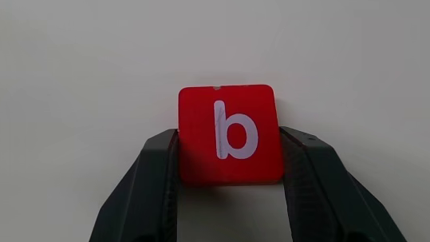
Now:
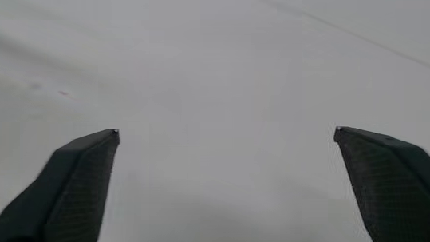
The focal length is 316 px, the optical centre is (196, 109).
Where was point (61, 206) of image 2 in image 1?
on the gripper
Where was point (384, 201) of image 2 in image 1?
on the gripper
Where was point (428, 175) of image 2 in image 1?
on the gripper
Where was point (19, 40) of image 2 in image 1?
out of view
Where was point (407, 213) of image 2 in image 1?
on the gripper
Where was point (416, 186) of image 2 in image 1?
on the gripper
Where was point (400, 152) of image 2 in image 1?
on the gripper
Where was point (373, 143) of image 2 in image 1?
on the gripper
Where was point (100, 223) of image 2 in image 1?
on the gripper
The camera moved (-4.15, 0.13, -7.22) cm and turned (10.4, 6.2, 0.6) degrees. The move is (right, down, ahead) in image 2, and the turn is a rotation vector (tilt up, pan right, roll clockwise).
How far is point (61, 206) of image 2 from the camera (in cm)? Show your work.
Same point in image 1: it moves with the camera, so can't triangulate
Depth: about 6.2 cm
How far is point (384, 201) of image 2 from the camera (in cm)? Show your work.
Same point in image 1: it moves with the camera, so can't triangulate
Depth: about 7.7 cm
